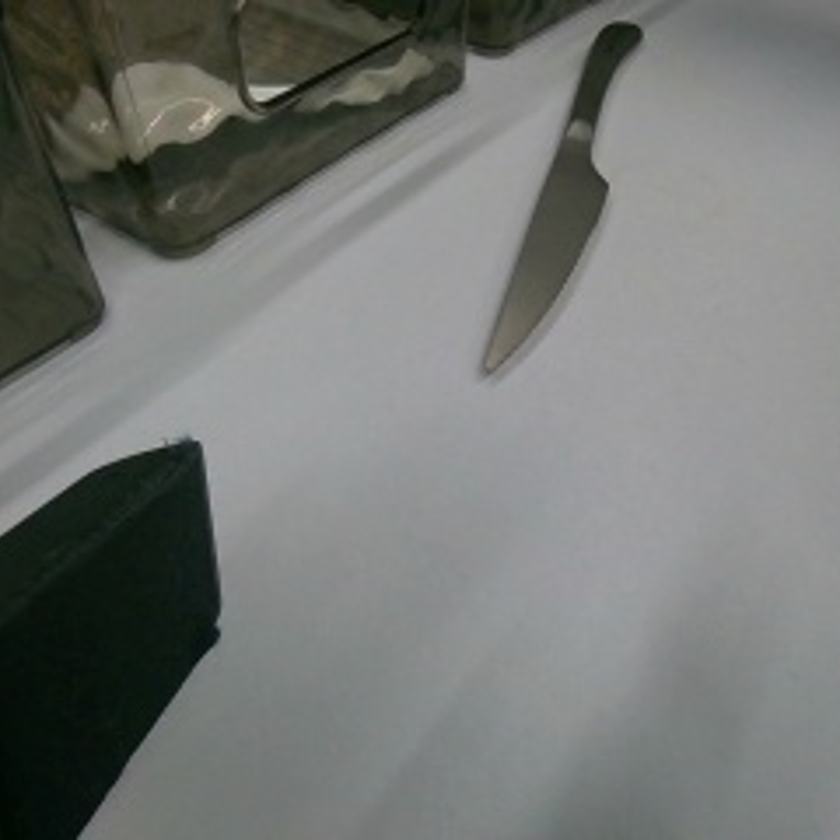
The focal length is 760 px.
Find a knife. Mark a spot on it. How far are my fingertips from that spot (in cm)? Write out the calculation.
Where the fingertips would meet: pixel (579, 470), depth ≈ 11.4 cm
Knife: pixel (572, 194), depth ≈ 25.6 cm
Forward = object depth - fingertip depth = 25.6 - 11.4 = 14.2 cm
Right of the fingertips ≈ 1.0 cm
Down from the fingertips ≈ -8.4 cm
Total distance = √(forward² + right² + down²) = √(14.2² + 1.0² + (-8.4)²) = 16.5 cm
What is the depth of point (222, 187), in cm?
21.8
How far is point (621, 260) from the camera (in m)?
0.24
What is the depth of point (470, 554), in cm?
16.6
